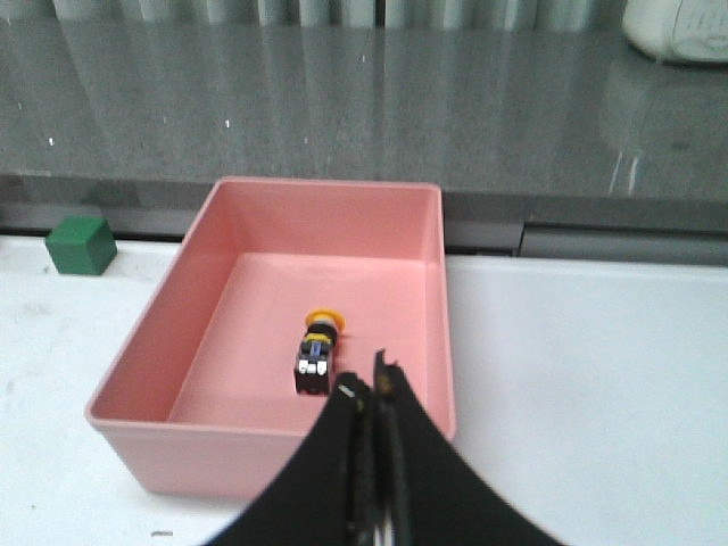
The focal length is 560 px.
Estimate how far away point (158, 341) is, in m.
0.463
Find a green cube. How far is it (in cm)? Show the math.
Pixel: (82, 245)
Edges: (80, 273), (82, 217)
Apparent size = √((82 − 80)² + (273 − 217)²) = 56 px
Real size ≈ 6.2 cm
Depth = focal length × real size ÷ apparent size = 560 × 6.2 ÷ 56 = 62.0 cm
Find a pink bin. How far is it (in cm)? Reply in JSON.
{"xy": [198, 406], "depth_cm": 49.0}
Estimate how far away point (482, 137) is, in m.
0.703
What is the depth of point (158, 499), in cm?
42.8
